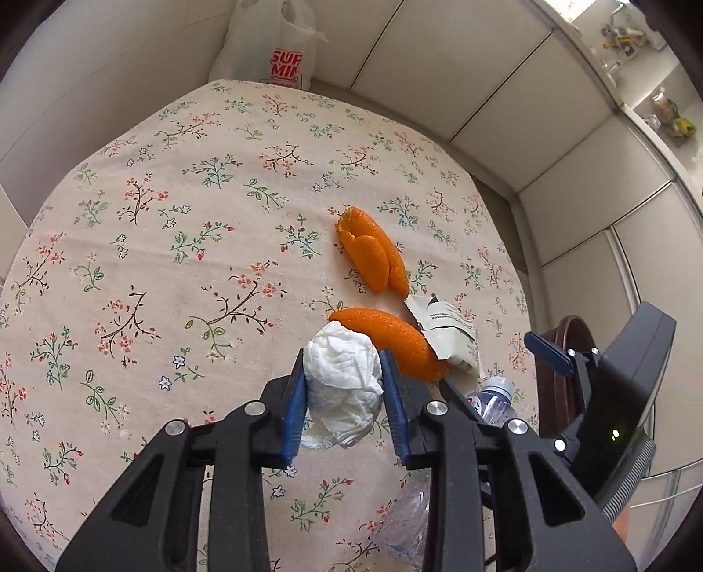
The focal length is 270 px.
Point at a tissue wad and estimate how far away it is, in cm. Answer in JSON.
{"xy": [343, 387], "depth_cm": 9.4}
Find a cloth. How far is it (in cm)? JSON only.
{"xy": [176, 264], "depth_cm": 17.4}
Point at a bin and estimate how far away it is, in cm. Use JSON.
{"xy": [547, 402], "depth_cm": 28.3}
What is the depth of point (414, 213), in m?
0.299
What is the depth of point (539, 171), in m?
0.822
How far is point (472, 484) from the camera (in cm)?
4.4
